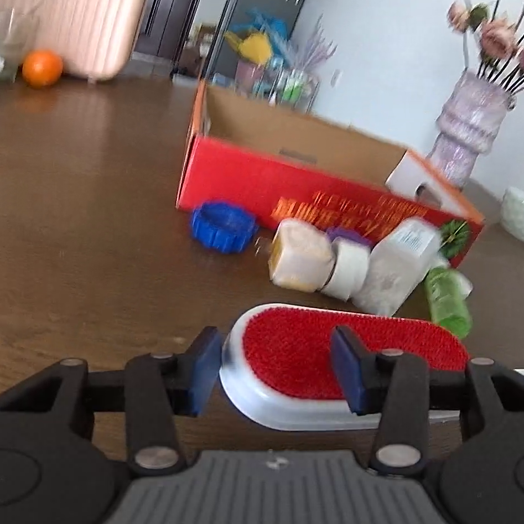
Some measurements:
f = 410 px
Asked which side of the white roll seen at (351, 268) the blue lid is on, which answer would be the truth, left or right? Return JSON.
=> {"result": "left"}
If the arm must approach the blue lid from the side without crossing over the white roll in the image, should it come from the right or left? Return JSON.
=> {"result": "left"}
